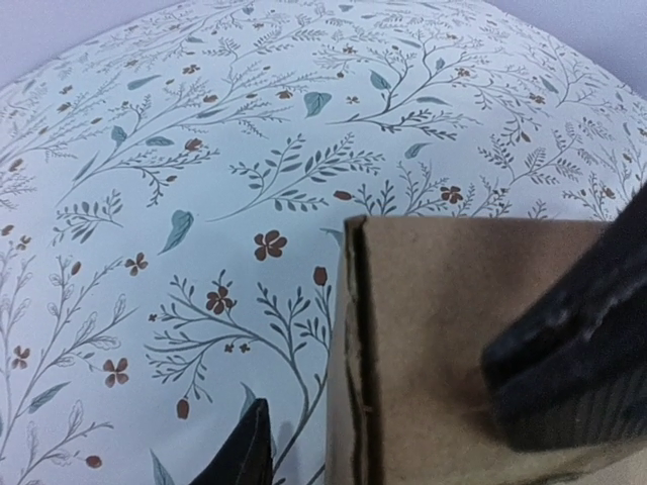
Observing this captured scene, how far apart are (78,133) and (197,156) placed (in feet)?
0.394

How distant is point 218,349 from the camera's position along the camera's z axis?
0.134 m

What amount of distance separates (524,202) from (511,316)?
0.170 m

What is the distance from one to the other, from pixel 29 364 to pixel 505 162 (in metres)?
0.302

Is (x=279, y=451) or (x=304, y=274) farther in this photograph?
(x=304, y=274)

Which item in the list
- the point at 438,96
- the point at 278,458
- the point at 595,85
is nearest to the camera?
the point at 278,458

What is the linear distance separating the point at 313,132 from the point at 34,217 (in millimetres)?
192

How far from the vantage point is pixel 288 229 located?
6.64 inches

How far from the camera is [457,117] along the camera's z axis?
0.229 meters

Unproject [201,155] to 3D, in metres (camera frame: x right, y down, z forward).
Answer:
(-0.073, -0.051, 0.199)

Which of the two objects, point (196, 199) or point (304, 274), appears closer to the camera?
point (304, 274)

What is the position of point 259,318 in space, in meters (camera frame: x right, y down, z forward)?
(-0.026, 0.034, 0.143)

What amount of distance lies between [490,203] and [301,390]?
0.144m

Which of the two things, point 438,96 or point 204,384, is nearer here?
point 204,384

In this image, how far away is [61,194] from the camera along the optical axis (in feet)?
0.593

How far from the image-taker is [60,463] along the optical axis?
0.319 ft

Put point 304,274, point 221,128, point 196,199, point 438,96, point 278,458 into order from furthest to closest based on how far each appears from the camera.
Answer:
point 438,96 > point 221,128 > point 196,199 > point 304,274 > point 278,458

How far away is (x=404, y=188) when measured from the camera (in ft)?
0.611

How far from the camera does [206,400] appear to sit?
0.399 feet

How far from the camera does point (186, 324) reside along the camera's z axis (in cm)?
13.9

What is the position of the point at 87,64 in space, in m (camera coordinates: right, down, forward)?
(-0.259, -0.193, 0.289)

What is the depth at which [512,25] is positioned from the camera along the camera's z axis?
383 mm

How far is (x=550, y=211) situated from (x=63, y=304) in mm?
282
